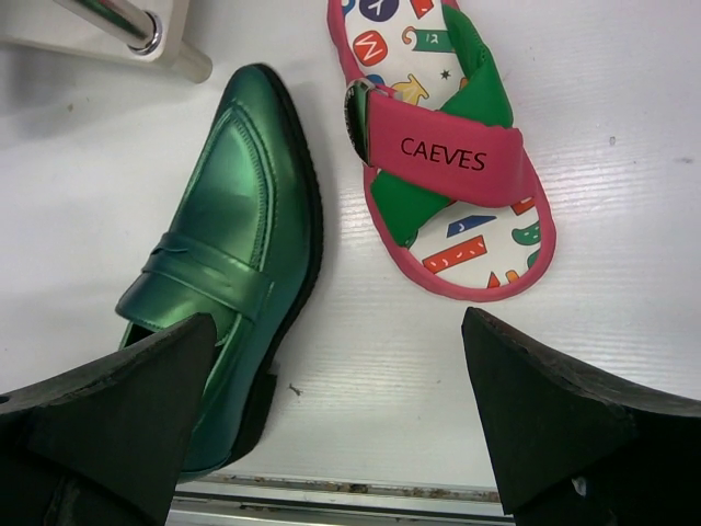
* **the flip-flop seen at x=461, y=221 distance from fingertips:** 156 mm
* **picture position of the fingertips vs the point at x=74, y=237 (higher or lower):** Lower
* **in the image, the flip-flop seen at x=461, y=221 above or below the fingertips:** Above
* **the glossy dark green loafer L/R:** Left
